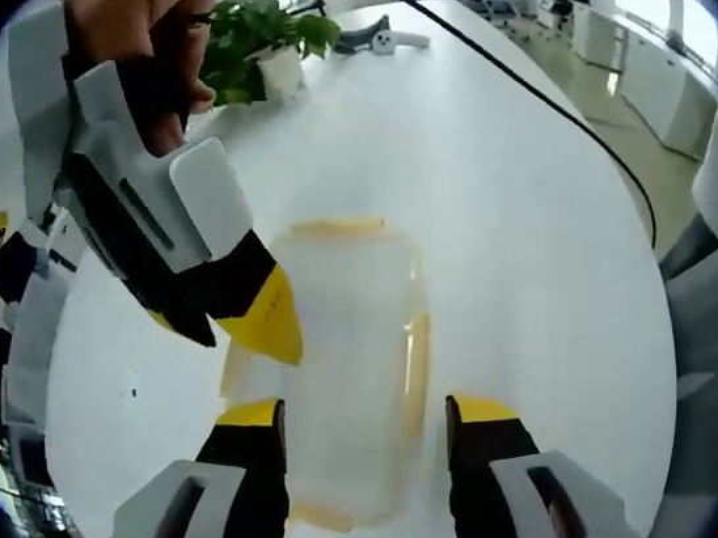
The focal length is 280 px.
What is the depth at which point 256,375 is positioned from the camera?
219 mm

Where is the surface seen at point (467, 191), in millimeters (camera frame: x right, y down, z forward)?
(106, -76, 252)

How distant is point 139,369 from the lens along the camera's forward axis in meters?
0.257

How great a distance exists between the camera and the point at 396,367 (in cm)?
19.5

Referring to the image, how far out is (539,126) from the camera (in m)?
0.274

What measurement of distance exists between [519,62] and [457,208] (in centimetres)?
44.6

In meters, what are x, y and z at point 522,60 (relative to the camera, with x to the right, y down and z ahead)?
(0.330, -0.428, 0.374)

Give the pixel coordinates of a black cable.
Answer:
[523,81]

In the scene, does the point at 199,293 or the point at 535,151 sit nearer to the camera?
the point at 199,293

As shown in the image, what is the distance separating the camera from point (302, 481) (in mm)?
166

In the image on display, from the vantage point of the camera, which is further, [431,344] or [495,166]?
[495,166]

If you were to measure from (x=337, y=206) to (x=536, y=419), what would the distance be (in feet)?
0.874

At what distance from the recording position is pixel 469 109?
31.7cm

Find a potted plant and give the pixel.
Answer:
(260, 34)

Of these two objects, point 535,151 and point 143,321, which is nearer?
point 535,151

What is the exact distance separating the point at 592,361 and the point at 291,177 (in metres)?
0.373

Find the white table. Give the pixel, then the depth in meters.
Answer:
[528, 257], 0.205 meters

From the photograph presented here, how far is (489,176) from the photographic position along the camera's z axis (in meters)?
0.255

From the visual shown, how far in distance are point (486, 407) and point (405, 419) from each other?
107 mm

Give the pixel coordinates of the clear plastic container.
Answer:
(338,361)

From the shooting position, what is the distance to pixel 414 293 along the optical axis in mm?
218
